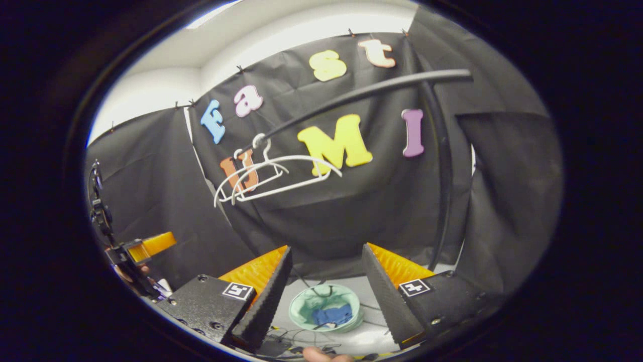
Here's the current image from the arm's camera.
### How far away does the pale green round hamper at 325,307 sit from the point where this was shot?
The pale green round hamper at 325,307 lies at roughly 72.6 centimetres from the camera.

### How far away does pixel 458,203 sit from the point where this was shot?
Pixel 458,203 lies at roughly 77.0 centimetres from the camera.

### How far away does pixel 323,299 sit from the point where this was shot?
Pixel 323,299 lies at roughly 74.1 centimetres from the camera.

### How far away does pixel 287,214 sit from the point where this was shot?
Pixel 287,214 lies at roughly 100.7 centimetres from the camera.

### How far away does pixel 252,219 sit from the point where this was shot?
Pixel 252,219 lies at roughly 107.9 centimetres from the camera.

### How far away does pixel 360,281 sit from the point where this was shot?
Pixel 360,281 lies at roughly 104.3 centimetres from the camera.

